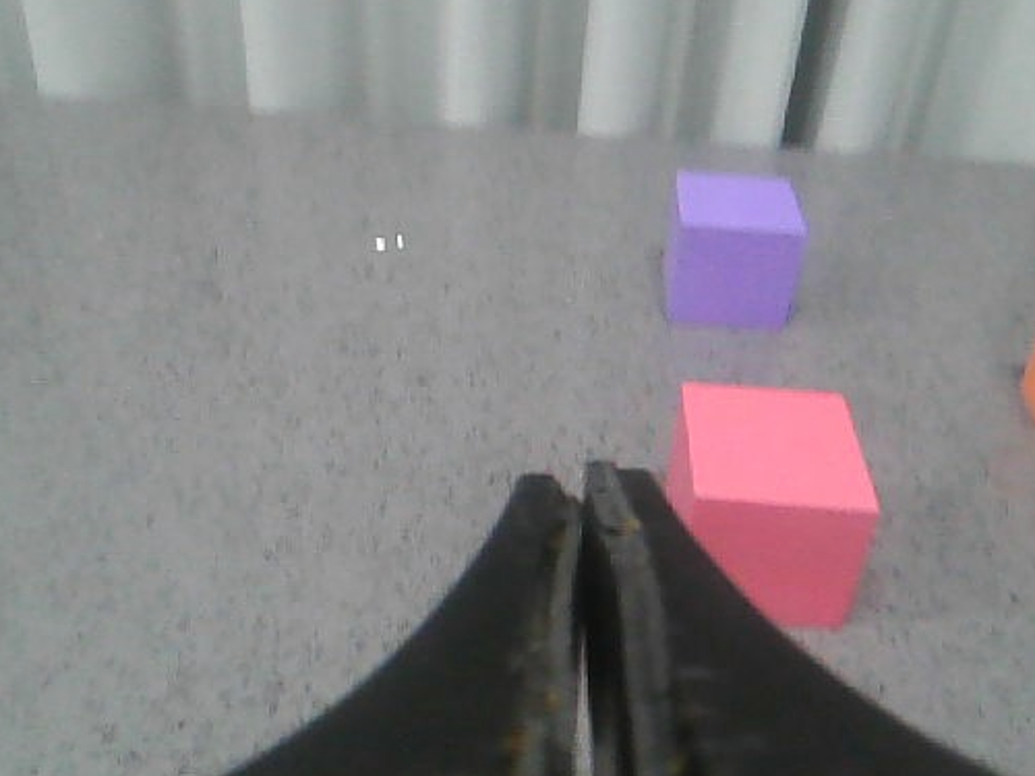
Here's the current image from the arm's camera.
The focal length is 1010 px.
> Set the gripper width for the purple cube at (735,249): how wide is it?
64 millimeters
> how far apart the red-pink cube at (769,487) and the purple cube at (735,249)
185 millimeters
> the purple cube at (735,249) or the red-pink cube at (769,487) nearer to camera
the red-pink cube
